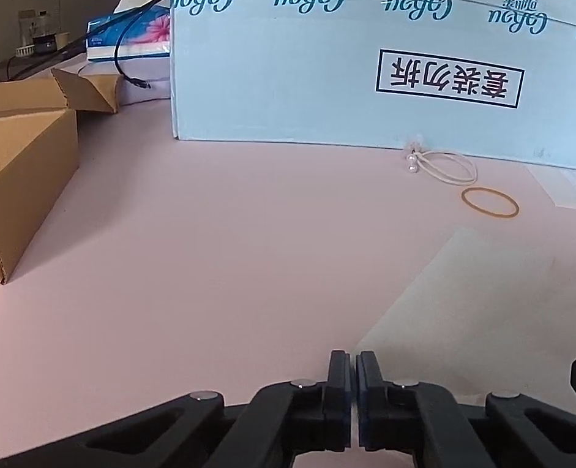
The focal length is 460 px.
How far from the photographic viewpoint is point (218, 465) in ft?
0.217

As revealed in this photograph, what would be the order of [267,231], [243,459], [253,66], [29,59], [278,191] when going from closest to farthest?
[243,459], [267,231], [278,191], [253,66], [29,59]

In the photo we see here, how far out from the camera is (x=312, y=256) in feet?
0.808

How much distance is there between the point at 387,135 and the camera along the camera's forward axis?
1.265ft

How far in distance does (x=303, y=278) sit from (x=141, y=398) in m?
0.102

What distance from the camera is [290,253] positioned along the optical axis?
249 mm

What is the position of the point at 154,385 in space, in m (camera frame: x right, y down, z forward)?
(-0.053, 0.058, 0.167)

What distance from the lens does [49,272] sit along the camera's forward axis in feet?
0.742

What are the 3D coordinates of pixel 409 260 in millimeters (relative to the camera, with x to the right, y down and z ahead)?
(66, 14, 245)

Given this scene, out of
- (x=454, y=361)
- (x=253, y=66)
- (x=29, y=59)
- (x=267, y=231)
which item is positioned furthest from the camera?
(x=29, y=59)

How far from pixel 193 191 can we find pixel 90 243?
3.36 inches

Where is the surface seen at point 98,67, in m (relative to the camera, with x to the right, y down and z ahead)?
(-0.257, -0.220, 0.548)

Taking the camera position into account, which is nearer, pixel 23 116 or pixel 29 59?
pixel 23 116

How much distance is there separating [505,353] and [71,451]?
0.178m

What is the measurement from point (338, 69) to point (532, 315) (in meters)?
0.249

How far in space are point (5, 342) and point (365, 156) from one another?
29.8cm

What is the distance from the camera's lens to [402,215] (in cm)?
28.8

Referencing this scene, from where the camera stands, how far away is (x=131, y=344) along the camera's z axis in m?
0.185

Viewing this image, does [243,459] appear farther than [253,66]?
No

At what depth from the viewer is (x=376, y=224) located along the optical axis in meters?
0.277

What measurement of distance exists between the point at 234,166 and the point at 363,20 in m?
0.155

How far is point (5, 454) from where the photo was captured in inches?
5.15
